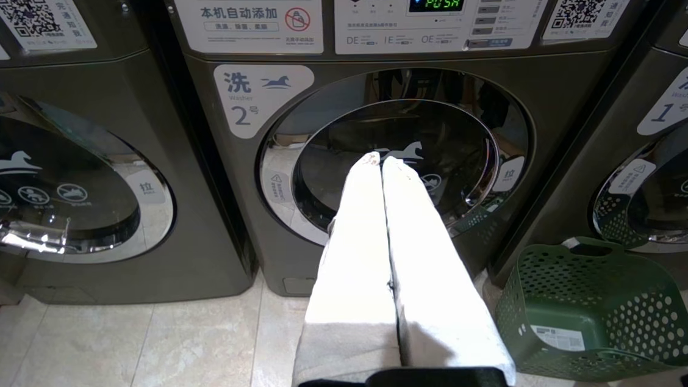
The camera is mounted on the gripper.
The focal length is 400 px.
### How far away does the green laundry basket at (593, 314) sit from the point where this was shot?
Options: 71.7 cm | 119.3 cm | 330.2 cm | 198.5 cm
119.3 cm

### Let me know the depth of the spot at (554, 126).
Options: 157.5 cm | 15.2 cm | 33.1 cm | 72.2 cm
72.2 cm

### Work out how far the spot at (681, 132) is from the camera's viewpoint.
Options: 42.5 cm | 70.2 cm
70.2 cm

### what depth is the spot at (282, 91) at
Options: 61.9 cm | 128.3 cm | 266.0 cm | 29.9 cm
61.9 cm

